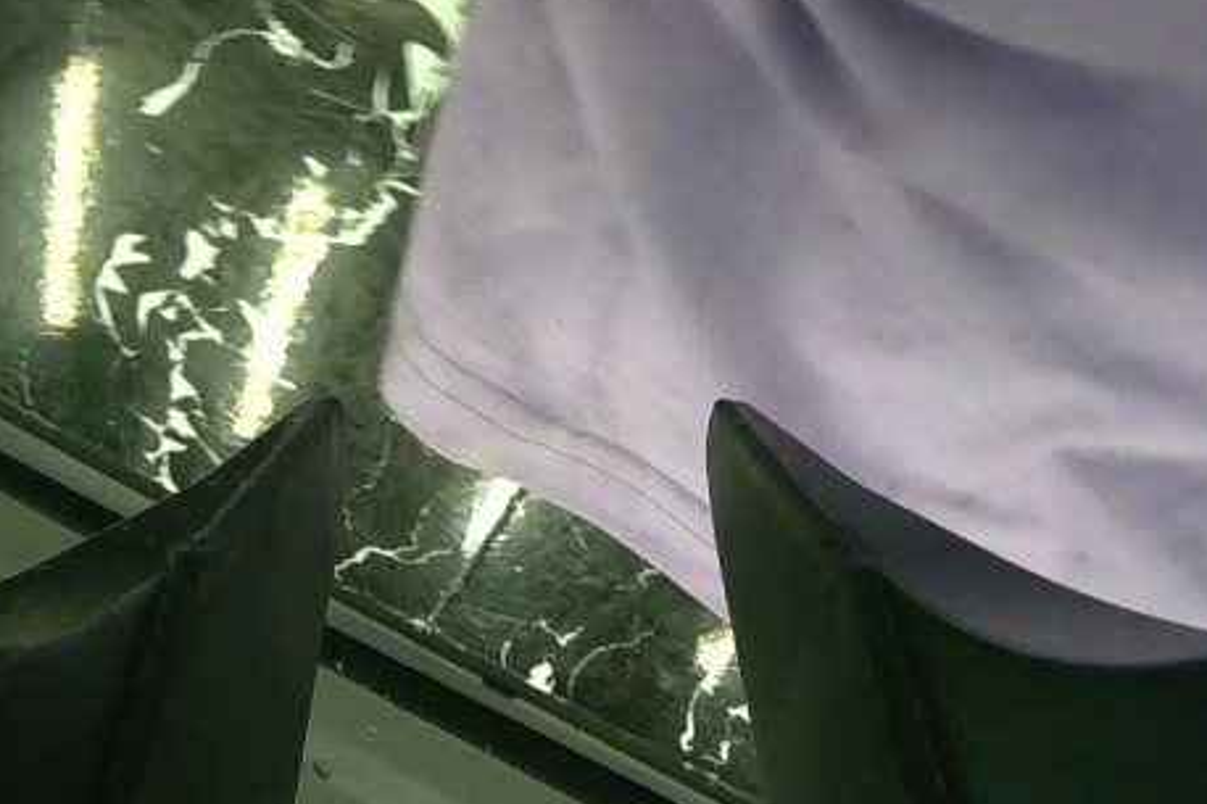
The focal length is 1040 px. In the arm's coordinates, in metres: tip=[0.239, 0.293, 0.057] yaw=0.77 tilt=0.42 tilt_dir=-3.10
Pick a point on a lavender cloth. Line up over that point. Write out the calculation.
Lavender cloth: pixel (907, 104)
Where the gripper would land: (607, 259)
Offset right in the image ≈ 0.045 m
Offset up in the image ≈ 0.043 m
Image right, in the arm's axes = (cos(yaw), sin(yaw)) = (cos(0.77), sin(0.77)) = (0.718, 0.696)
Image up, in the arm's axes = (-sin(yaw), cos(yaw)) = (-0.696, 0.718)
Move = offset right × image right + offset up × image up = 0.045 × (0.718, 0.696) + 0.043 × (-0.696, 0.718) = (0.002, 0.062) m
New position = tip + move = (0.239, 0.293) + (0.002, 0.062) = (0.241, 0.355) m
Length of the move = √(0.002² + 0.062²) = 0.062 m
Lined up before moving (within 0.02 m)? 0.062 ≥ 0.02, so no
